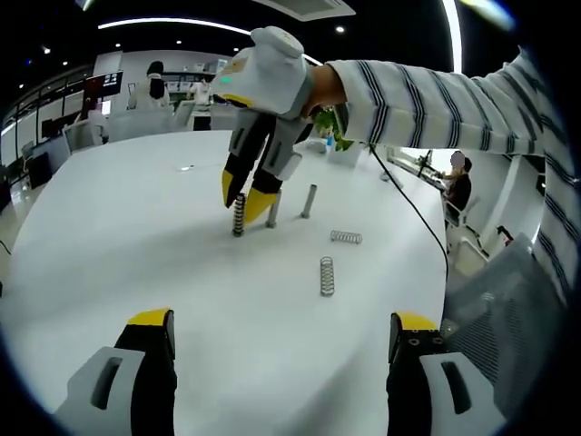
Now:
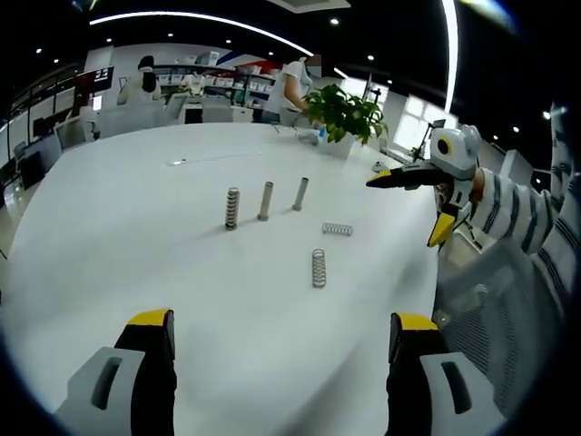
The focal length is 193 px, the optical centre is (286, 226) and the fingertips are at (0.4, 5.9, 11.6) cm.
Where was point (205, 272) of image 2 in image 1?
[211, 278]
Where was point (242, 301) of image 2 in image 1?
[248, 308]
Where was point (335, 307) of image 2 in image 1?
[342, 316]
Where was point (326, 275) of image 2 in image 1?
[334, 283]
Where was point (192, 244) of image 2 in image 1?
[198, 250]
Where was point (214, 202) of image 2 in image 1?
[221, 208]
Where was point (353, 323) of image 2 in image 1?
[360, 332]
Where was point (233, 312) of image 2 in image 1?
[238, 318]
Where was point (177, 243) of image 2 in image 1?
[182, 248]
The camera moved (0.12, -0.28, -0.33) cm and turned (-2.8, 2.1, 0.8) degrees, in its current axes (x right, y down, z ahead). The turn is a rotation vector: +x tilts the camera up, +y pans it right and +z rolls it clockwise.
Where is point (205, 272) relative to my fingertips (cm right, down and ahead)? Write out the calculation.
Same point in image 1: (211, 278)
Lens distortion: small
With the camera's turn undone = (211, 278) rotated by (2.8, -2.1, -0.8) degrees = (204, 270)
Disparity in y = 270 - 272 = -2 px, too small to triangulate
Estimated depth ≈ 18.7 cm
Right of the camera ≈ -8.5 cm
Down from the camera ≈ 4.9 cm
From the fingertips = (right, down, depth) - fingertips = (-8.5, 4.9, 18.7) - (0.4, 5.9, 11.6) = (-8.9, -1.0, 7.1) cm
Between the fingers? no
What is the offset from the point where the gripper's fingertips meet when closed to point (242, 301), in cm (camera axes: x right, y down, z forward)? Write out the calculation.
Same point in image 1: (248, 308)
Lens distortion: small
With the camera's turn undone = (248, 308) rotated by (2.8, -2.1, -0.8) degrees = (242, 298)
Disparity in y = 298 - 301 = -3 px, too small to triangulate
Estimated depth ≈ 17.2 cm
Right of the camera ≈ -4.2 cm
Down from the camera ≈ 7.2 cm
From the fingertips = (right, down, depth) - fingertips = (-4.2, 7.2, 17.2) - (0.4, 5.9, 11.6) = (-4.6, 1.3, 5.6) cm
Between the fingers? no
